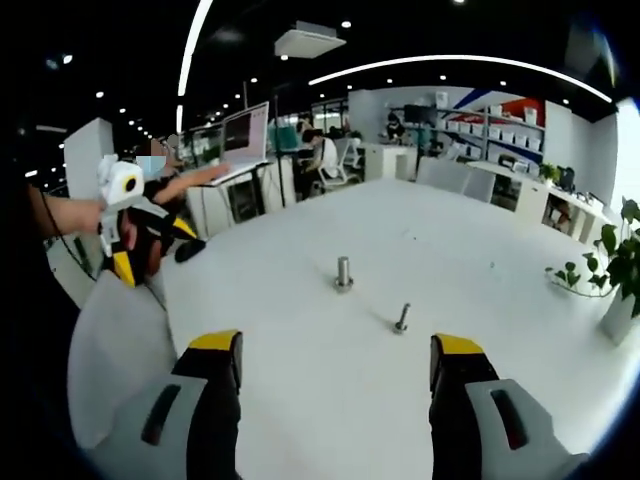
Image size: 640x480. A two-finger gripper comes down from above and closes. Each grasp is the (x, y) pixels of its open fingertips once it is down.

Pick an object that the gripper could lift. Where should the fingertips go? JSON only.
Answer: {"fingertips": [[386, 316], [420, 322]]}

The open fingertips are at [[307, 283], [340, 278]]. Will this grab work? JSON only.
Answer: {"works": false, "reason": "finger_hits_object"}

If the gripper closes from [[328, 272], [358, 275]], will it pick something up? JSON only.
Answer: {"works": true}

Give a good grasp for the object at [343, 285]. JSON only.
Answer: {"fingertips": [[332, 273], [354, 273]]}

